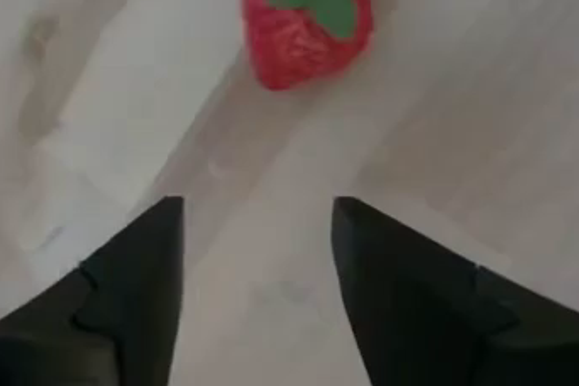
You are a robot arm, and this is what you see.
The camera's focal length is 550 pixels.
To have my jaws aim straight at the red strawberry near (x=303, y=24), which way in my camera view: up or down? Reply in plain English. For the jaws to point directly at the red strawberry near (x=303, y=24), the camera frame direction is up.
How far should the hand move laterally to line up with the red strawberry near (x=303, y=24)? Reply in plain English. The sideways correction needed to align the end effector with the red strawberry near (x=303, y=24) is 0.012 m to the right.
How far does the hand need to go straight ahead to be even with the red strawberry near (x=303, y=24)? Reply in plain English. The approach depth from the fingertips to the red strawberry near (x=303, y=24) is about 0.040 m.
